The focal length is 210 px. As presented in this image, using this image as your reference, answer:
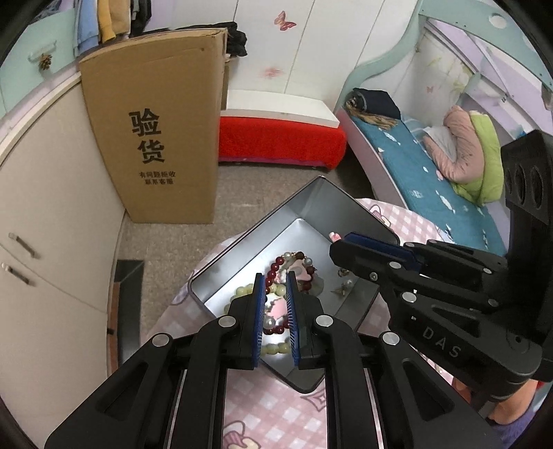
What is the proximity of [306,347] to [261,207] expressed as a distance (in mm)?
1091

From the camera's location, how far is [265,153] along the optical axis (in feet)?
3.807

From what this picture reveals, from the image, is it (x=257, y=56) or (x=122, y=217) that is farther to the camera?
(x=257, y=56)

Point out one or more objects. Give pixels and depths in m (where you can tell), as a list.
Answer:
- dark red bead bracelet [273,272]
- open silver tin box [242,255]
- bed [432,172]: 1.004 m
- pale green bead bracelet [242,292]

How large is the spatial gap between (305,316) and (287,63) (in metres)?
1.379

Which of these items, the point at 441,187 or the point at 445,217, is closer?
the point at 445,217

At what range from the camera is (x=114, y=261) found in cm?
78.1

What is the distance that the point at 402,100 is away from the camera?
1210mm

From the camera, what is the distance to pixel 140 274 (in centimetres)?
82.3

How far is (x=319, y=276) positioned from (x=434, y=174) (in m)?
1.302

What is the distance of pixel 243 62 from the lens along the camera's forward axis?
954mm

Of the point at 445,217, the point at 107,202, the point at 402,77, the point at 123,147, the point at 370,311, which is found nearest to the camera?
the point at 370,311

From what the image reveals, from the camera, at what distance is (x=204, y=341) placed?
0.215ft

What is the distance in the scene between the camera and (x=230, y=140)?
3.407 feet

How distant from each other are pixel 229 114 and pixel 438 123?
185.6 centimetres

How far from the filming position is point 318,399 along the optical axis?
0.138 metres

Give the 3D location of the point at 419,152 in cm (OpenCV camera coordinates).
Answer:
(95.9, -50.7, 109.5)

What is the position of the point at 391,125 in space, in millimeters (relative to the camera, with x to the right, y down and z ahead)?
(784, -688, 1130)
